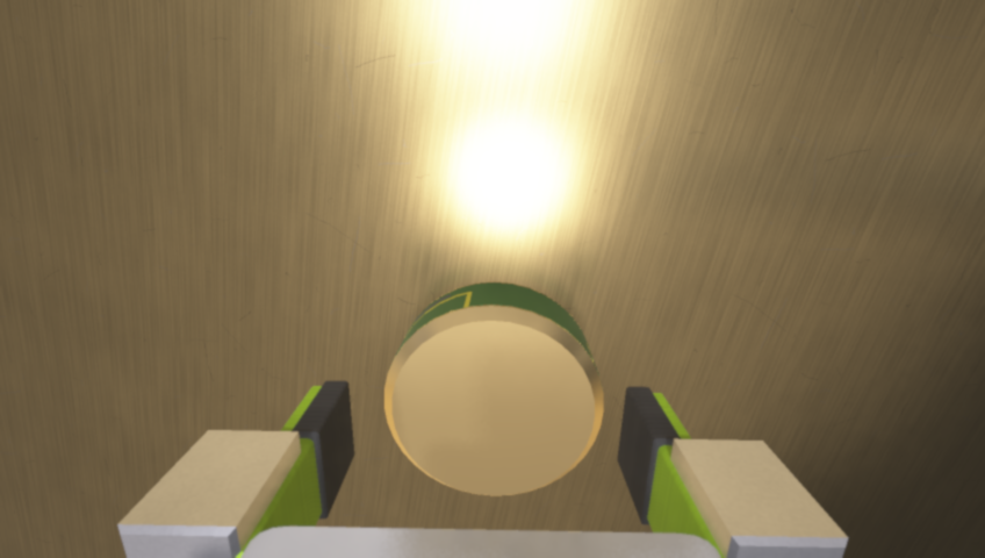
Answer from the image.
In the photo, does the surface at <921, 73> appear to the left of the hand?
No.
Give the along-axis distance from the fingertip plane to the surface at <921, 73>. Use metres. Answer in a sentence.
The forward distance from the fingertips along the gripper's axis to the surface at <921, 73> is 0.064 metres.
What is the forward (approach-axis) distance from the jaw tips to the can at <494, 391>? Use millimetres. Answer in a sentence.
Moving straight along its axis, the tool tip reaches the level of the can at <494, 391> after 37 millimetres.
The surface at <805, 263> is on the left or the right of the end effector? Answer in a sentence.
To bring the tool in line with the surface at <805, 263>, nudge it right.
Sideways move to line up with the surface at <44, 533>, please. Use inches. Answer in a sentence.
The side offset from the fingertips to the surface at <44, 533> works out to 9.6 inches to the left.
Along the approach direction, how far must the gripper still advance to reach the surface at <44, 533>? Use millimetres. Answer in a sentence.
Only counting the approach direction, the surface at <44, 533> is forward of the fingertip plane by 83 millimetres.
